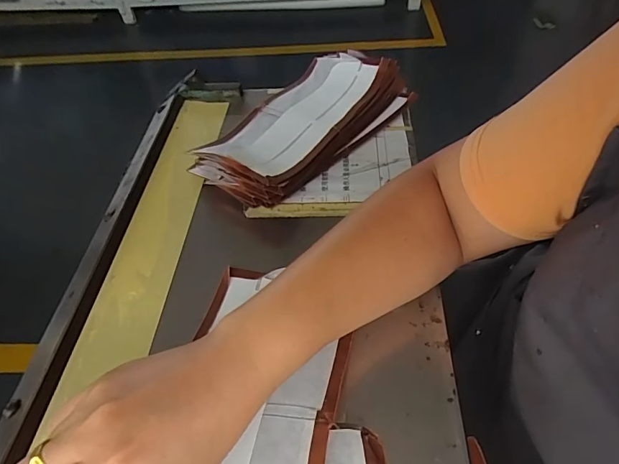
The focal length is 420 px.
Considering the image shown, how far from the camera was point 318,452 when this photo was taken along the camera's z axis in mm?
247

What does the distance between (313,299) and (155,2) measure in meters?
2.701

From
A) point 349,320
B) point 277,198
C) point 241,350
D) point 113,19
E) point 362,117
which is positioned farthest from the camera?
point 113,19

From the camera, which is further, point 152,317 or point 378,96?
point 378,96

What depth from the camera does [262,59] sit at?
7.375 feet

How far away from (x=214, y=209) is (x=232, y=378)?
241 mm

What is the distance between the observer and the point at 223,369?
215mm

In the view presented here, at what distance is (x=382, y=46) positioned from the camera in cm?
220.6

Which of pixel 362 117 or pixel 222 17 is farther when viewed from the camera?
pixel 222 17

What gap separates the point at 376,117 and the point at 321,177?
10.5 cm

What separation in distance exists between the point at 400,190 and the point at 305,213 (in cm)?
11.9

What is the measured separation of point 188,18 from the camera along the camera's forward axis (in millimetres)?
2568

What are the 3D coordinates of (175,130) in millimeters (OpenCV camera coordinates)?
(-158, -120, 499)

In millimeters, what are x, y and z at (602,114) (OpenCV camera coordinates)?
(135, -54, 189)

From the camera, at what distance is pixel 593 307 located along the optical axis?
6.51 inches

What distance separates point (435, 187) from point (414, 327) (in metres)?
0.107

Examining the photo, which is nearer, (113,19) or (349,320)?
(349,320)

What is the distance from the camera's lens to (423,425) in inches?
10.75

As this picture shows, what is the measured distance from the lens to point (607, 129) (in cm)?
19.0

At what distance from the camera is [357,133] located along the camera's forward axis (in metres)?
0.452

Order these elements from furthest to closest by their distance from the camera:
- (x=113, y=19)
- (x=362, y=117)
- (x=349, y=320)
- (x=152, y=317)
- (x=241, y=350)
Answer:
(x=113, y=19) > (x=362, y=117) > (x=152, y=317) > (x=349, y=320) > (x=241, y=350)

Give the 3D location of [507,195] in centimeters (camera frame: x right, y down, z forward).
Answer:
(11.7, -2.1, 24.4)

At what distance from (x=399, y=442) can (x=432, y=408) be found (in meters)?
0.032
